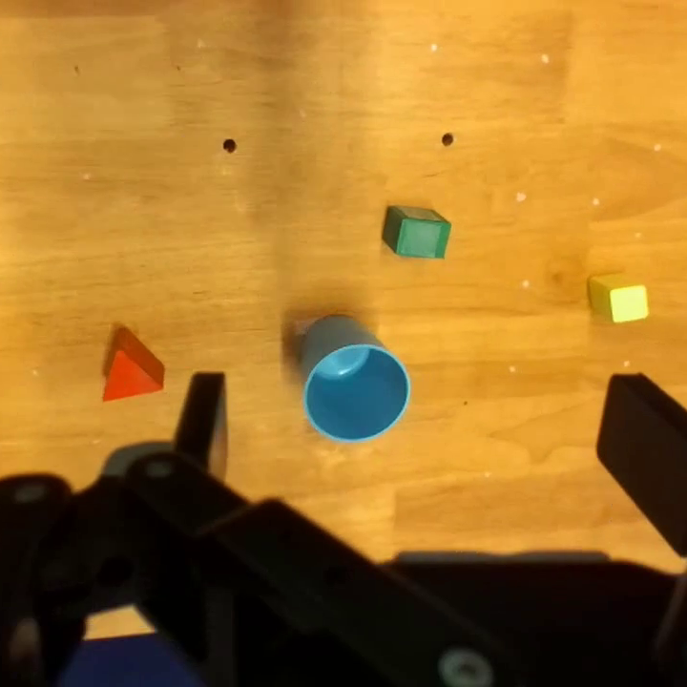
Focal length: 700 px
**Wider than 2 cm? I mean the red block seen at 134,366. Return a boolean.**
True

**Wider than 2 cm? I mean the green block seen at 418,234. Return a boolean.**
True

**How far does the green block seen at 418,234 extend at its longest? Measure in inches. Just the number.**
2.1

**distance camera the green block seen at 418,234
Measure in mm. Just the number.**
526

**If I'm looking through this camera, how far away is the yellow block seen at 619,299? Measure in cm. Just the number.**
58.0

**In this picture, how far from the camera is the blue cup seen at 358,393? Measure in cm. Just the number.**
58.6

